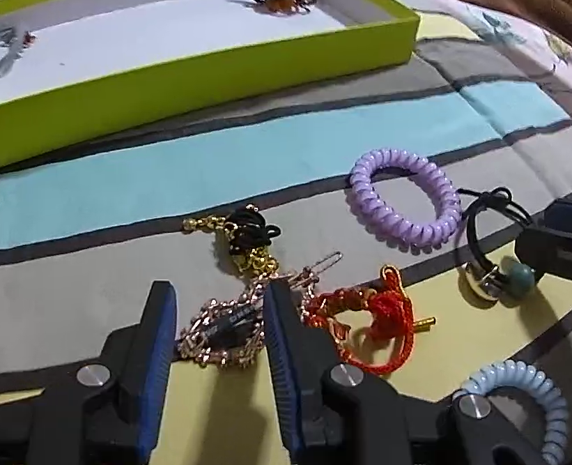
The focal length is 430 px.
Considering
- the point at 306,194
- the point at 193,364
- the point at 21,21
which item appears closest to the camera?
the point at 193,364

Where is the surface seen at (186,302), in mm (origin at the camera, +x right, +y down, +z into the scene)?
(-34, 25, 145)

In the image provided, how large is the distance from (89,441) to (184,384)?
0.064 meters

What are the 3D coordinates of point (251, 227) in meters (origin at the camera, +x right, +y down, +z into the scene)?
(-0.012, -0.002, 0.156)

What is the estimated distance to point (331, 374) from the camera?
8.2 cm

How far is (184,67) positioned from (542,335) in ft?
0.641

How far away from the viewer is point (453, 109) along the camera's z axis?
24.1 centimetres

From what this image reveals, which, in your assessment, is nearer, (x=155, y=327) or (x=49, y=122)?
(x=155, y=327)

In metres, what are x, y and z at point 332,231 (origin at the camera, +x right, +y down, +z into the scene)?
(0.019, 0.000, 0.173)

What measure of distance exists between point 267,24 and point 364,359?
23.4cm

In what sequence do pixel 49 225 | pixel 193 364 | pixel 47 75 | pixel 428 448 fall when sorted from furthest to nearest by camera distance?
pixel 47 75, pixel 49 225, pixel 193 364, pixel 428 448

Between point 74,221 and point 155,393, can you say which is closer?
point 155,393

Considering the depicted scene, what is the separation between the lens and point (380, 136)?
8.41 inches

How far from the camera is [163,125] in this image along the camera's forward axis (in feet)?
0.644

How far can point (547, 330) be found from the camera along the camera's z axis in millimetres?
155

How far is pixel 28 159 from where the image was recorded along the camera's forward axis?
171 mm

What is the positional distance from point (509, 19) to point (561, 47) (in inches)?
3.31

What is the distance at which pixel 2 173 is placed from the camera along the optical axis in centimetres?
16.4

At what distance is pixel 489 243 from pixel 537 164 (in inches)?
3.14

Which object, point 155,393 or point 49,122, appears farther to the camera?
point 49,122

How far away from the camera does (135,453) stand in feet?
0.218

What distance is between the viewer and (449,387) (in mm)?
137

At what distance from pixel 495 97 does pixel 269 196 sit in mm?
180
